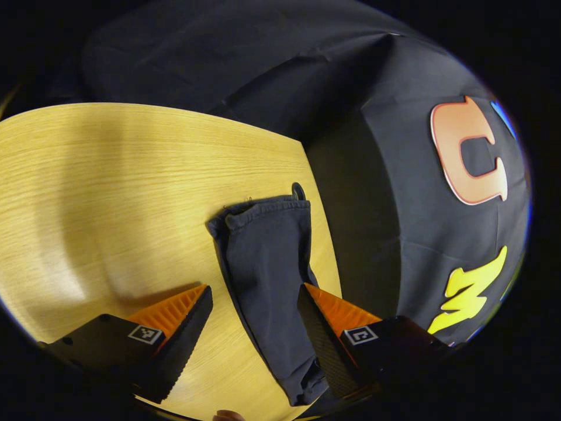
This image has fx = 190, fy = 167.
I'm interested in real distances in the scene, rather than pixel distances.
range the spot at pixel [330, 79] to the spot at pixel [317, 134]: 196 mm
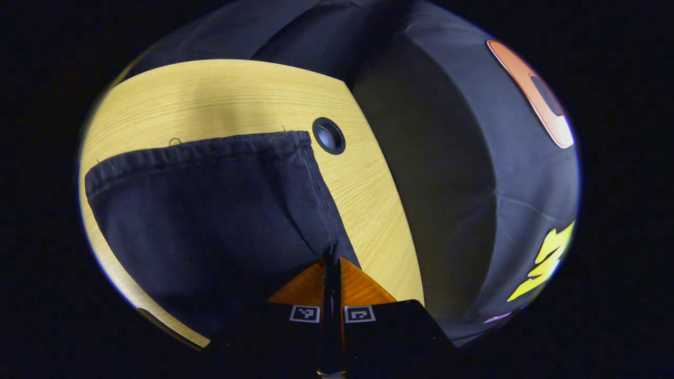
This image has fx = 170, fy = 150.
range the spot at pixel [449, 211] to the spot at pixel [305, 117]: 281 mm
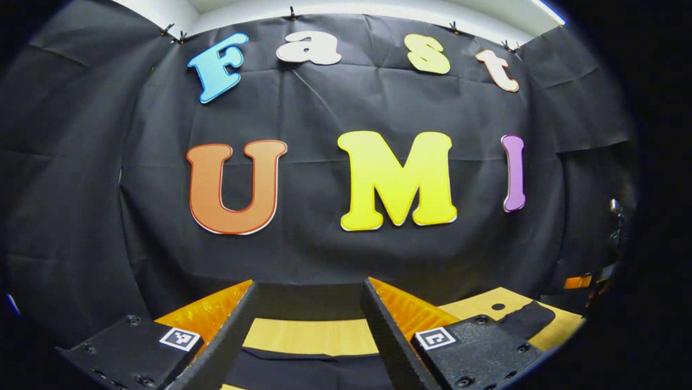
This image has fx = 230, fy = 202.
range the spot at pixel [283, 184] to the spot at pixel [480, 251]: 634 mm
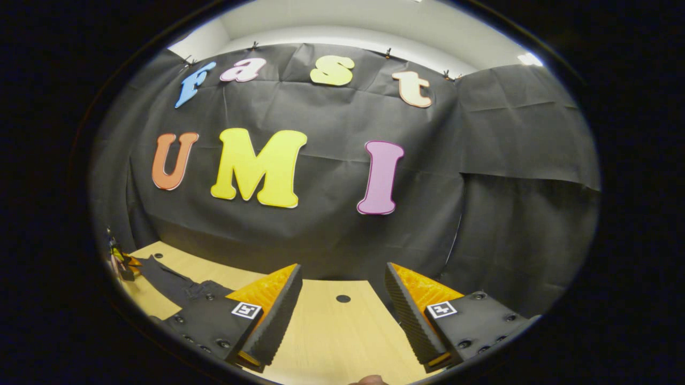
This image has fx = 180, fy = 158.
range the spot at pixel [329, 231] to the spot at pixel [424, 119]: 708 mm
